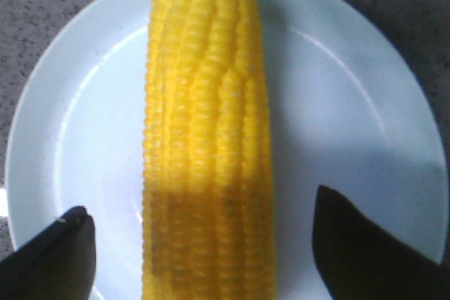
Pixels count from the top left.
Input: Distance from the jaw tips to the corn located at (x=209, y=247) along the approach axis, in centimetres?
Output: 0.5
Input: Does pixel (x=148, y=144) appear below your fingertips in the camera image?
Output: No.
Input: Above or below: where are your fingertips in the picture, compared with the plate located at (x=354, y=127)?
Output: Below.
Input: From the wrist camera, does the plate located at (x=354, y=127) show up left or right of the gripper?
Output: right
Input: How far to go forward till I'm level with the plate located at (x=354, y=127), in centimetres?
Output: 4.3
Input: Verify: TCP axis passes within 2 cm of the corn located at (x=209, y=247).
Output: Yes.
